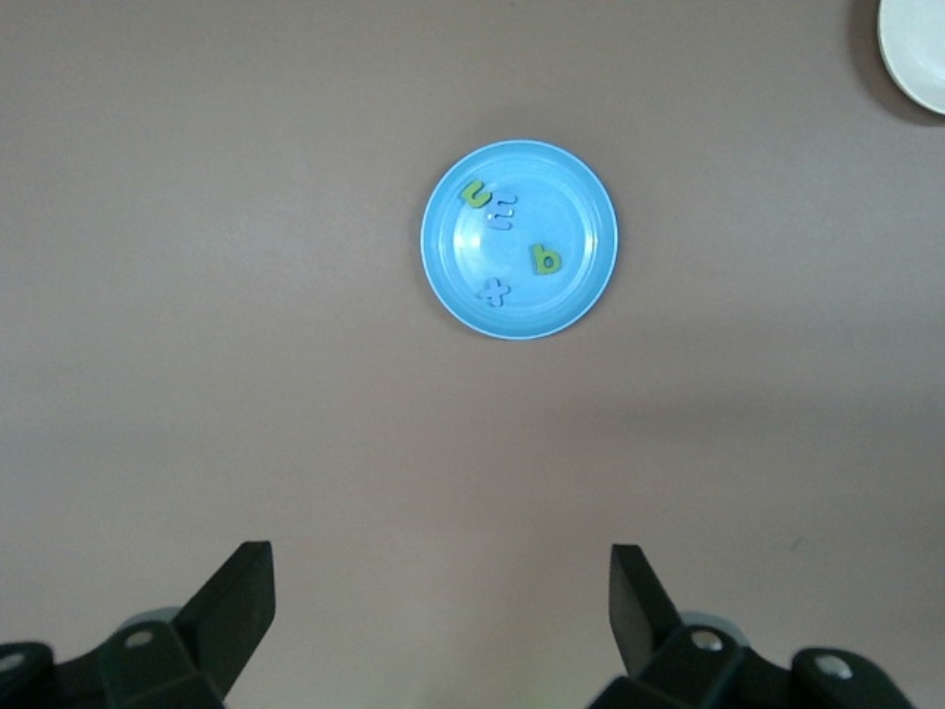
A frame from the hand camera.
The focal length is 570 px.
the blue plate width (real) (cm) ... 20.0
